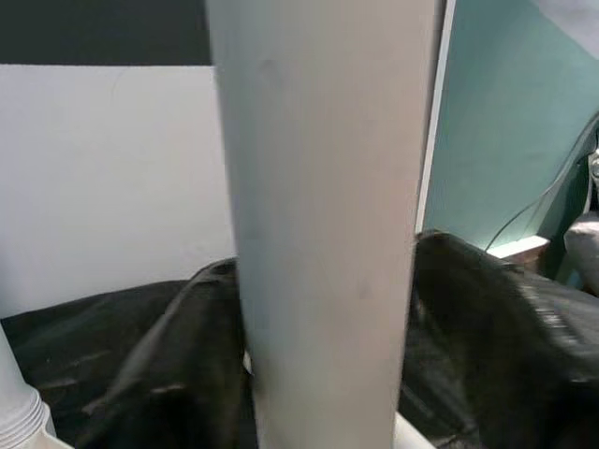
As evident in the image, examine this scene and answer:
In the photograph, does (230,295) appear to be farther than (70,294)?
No

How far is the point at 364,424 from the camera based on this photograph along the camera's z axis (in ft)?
0.260

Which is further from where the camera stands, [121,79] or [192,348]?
[121,79]

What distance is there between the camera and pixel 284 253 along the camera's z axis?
6.7 centimetres

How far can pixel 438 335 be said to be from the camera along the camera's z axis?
84 millimetres

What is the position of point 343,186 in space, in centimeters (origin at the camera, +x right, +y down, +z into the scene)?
(0.7, -0.6, 6.2)

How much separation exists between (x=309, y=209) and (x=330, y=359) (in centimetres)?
3.1

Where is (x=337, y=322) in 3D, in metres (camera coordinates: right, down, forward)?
(0.007, 0.018, 0.070)

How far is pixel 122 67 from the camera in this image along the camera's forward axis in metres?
0.512

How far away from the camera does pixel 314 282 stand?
0.223ft

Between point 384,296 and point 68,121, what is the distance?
56.0 cm

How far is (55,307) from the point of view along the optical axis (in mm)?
549

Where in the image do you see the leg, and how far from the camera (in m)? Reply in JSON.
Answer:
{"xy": [328, 234], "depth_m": 0.065}

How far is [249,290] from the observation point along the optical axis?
0.248 feet

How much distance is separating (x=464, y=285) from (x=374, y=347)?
0.022 metres

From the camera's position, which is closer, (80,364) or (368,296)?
(368,296)

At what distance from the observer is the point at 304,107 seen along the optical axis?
5.9 cm
